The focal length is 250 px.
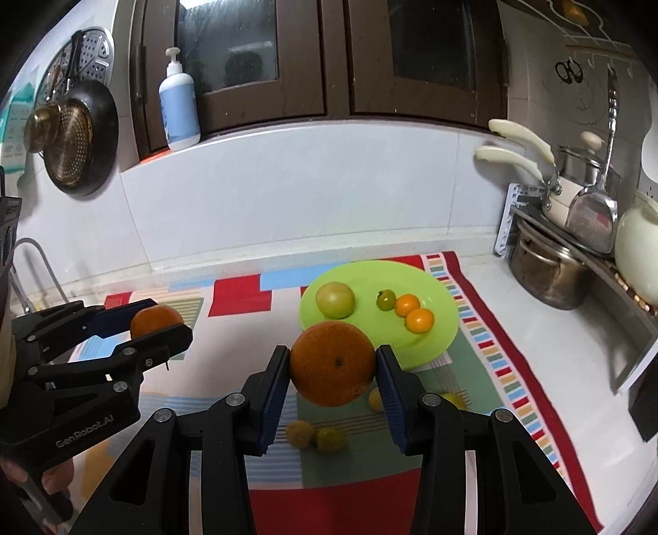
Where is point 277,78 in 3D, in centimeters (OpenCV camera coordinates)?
(-9.2, -34.0, 31.4)

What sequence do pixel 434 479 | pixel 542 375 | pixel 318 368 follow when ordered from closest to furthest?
pixel 434 479, pixel 318 368, pixel 542 375

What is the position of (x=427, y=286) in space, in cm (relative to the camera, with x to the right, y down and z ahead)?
(14.5, 0.6, 37.2)

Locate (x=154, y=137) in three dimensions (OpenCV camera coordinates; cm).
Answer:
(-33.1, -27.0, 32.4)

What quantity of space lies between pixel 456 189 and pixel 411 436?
452mm

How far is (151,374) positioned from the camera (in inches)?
10.53

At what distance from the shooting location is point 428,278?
1.255 ft

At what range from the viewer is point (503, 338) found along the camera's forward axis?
0.293 metres

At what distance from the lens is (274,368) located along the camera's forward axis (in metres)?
0.095

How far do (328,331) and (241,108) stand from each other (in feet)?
1.371

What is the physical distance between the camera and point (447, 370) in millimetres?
267

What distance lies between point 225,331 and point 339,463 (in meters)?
0.237

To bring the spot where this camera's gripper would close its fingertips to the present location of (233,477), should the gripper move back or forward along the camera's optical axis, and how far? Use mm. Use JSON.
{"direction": "back", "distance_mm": 87}

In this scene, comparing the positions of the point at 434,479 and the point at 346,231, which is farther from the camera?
the point at 346,231

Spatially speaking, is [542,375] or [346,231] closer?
[542,375]

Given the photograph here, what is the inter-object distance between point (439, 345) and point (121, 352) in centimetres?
30.2

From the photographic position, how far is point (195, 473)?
0.172 m

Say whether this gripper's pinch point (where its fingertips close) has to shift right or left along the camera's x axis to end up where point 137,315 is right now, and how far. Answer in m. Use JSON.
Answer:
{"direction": "left", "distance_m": 0.125}

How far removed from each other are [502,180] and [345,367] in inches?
19.97

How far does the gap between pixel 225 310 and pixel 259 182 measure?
0.206m

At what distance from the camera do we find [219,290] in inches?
15.88

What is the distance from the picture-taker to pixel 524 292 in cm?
36.9

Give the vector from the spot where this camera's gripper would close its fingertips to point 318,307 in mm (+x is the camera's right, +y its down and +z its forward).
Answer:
(-21, -4, 206)

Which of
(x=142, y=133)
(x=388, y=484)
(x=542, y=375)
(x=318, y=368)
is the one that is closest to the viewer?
(x=318, y=368)

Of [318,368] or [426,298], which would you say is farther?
[426,298]

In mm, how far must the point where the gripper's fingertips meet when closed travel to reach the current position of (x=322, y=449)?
128

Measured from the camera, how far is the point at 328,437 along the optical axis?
0.195 metres
